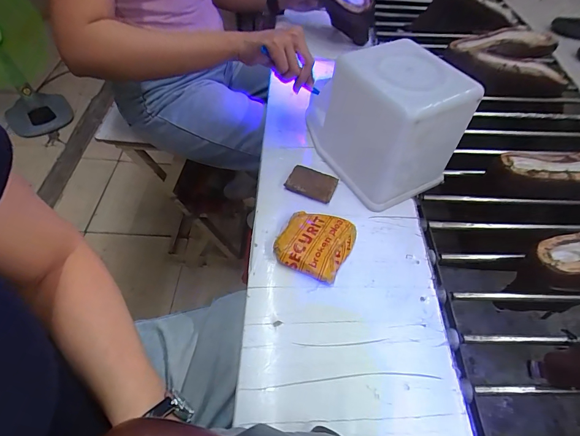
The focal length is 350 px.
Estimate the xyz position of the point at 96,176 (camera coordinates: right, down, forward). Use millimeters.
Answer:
(-944, -202, 1696)

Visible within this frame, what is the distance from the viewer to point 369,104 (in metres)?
0.417

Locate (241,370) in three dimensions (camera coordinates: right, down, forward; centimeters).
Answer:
(-5.0, 15.9, 36.3)

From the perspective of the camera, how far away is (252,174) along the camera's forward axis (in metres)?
1.020

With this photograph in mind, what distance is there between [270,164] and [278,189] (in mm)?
50

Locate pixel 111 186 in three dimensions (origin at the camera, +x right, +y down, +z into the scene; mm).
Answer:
(-875, -152, 1706)

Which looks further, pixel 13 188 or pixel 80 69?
pixel 80 69

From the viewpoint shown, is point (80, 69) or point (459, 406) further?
point (80, 69)

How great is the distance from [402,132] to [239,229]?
1.172m

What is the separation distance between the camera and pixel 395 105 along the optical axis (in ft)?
1.255

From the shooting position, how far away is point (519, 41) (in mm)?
771

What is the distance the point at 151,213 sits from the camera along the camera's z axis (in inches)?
67.69

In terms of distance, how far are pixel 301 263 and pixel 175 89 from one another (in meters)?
0.501

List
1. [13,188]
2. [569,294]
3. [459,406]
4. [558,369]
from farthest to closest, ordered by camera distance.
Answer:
[569,294] > [558,369] > [459,406] > [13,188]

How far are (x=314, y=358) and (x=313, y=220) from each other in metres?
0.170

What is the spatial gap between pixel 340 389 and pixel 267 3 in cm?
90.0

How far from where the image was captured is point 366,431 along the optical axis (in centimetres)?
33.4

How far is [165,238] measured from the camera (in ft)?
4.458

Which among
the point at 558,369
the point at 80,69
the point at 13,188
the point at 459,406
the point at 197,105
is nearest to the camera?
the point at 13,188

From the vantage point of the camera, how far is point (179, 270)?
1328 millimetres

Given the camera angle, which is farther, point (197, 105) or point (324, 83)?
point (197, 105)

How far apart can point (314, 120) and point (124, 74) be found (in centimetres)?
30.3

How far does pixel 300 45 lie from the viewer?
0.504 metres
